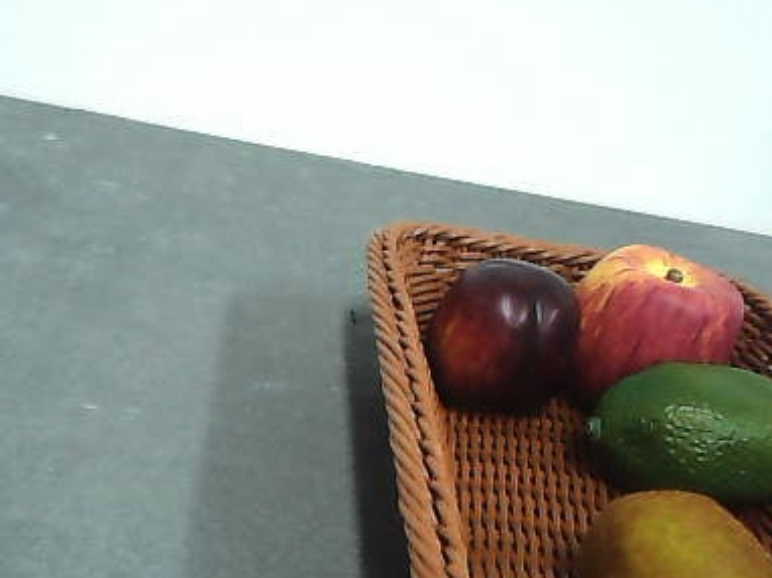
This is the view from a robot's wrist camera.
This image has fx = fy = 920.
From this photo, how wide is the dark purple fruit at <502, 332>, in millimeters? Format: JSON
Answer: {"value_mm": 61}
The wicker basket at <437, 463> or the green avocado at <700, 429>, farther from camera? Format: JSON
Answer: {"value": "green avocado"}
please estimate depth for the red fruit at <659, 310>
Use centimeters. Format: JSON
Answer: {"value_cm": 38.0}
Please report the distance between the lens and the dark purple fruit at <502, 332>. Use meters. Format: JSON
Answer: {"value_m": 0.372}
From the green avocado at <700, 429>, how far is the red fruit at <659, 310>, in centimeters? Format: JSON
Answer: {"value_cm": 6.4}
